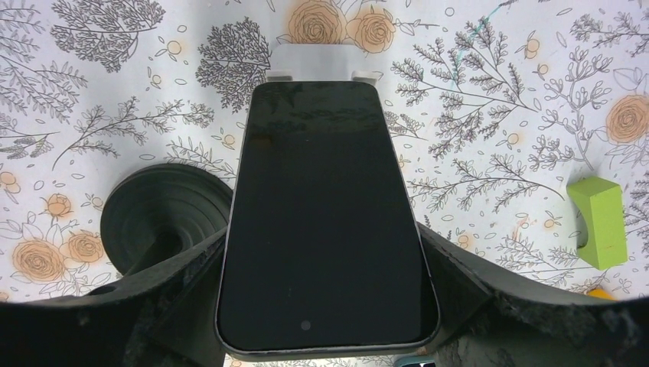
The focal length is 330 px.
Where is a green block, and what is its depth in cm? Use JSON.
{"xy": [595, 193], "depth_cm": 26.1}
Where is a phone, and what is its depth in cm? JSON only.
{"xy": [327, 287], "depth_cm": 10.5}
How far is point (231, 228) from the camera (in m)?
0.118
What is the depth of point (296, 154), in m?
0.144
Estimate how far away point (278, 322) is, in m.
0.098
